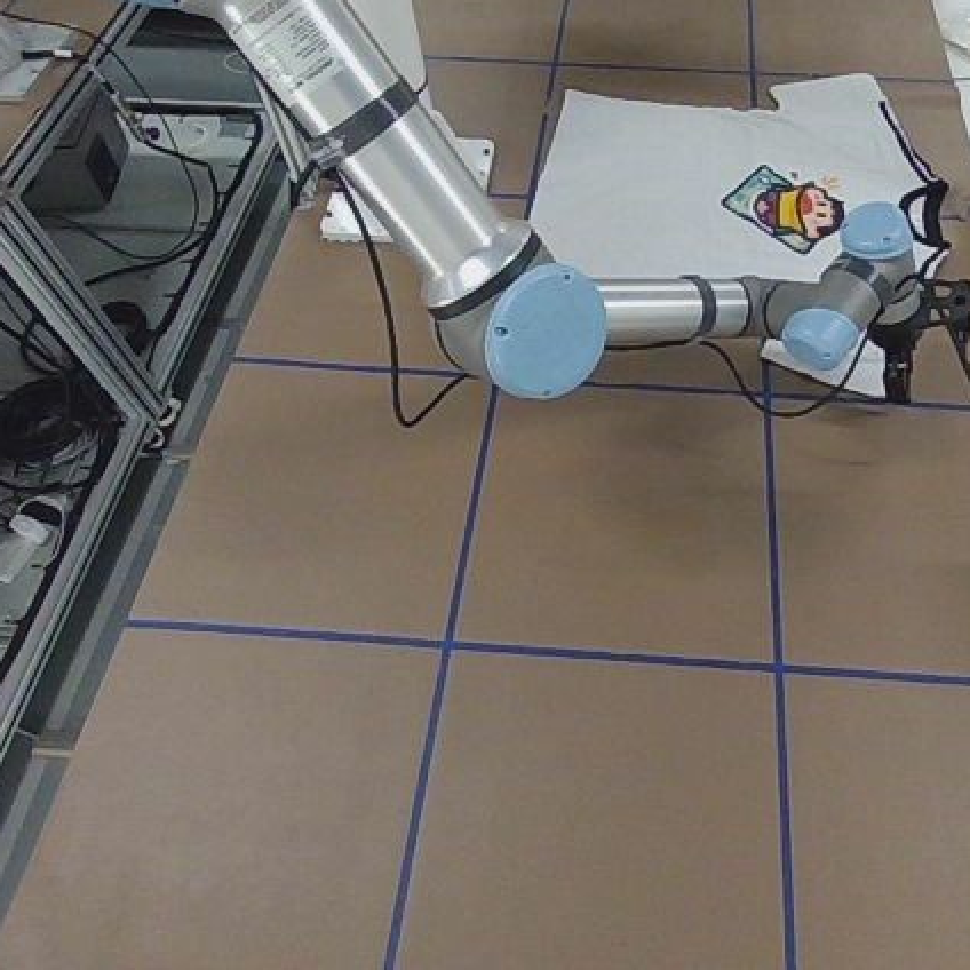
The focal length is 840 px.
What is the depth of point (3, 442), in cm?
198.1
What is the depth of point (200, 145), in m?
2.65
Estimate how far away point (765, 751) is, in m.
0.95
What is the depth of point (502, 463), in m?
1.17
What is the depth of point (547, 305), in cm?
70.2
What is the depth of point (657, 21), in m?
1.80
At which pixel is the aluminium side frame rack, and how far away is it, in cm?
(46, 303), 172.9 cm
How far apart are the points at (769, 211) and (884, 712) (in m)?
0.84
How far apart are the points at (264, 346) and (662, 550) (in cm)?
67.8
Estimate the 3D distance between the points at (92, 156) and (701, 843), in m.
2.52
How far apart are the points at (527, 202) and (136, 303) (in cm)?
140.0
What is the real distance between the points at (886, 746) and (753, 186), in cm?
94.1
